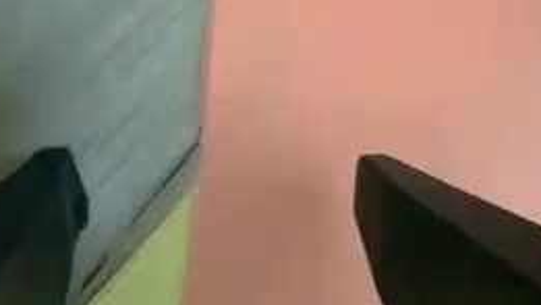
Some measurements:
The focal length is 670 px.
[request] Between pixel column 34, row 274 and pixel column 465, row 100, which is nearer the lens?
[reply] pixel column 34, row 274
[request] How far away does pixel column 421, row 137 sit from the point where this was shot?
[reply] 0.143 m
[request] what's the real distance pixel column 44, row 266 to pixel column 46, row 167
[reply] 0.015 m
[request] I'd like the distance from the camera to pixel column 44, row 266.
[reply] 0.082 m
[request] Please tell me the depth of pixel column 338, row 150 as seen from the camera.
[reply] 0.139 m
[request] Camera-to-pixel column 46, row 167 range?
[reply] 0.091 m
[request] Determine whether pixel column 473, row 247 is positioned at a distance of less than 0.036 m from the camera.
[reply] no
